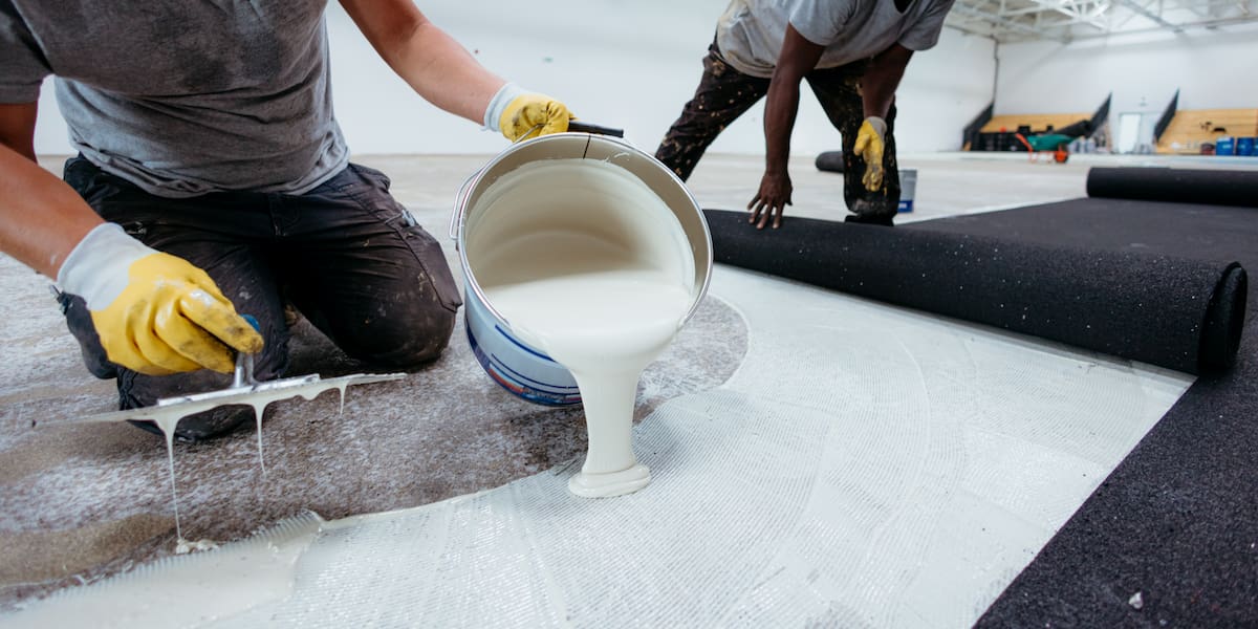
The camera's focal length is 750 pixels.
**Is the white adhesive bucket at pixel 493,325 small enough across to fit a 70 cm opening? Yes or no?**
yes

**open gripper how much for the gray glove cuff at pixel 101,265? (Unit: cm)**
8.3 cm

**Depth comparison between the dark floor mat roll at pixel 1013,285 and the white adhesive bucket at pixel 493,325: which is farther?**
the dark floor mat roll

